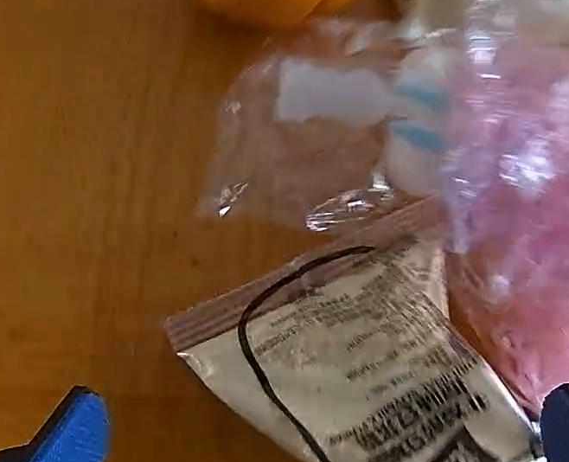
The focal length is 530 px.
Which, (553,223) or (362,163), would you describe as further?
(362,163)

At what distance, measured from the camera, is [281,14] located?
17.2cm

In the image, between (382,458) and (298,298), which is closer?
(382,458)

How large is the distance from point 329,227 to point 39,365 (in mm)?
92

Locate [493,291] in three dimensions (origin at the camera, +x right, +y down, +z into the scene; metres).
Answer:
(0.053, 0.015, 0.128)

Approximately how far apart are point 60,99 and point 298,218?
0.086 m

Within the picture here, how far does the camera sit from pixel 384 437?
11.3 cm

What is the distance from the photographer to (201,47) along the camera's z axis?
0.177 m

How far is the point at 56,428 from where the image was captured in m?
0.089

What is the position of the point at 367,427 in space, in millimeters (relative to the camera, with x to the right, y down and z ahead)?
(19, 44, 114)

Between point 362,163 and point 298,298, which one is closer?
point 298,298

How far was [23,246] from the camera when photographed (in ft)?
0.461

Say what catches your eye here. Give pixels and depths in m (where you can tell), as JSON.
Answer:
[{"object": "white sachet", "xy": [368, 398], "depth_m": 0.118}, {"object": "clear wrapper", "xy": [299, 130]}, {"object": "pink bag", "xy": [567, 225], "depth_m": 0.118}]

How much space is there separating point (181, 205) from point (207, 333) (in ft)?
0.132

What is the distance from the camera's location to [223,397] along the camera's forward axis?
12.3 cm

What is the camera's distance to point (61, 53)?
0.166 m

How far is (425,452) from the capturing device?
112mm
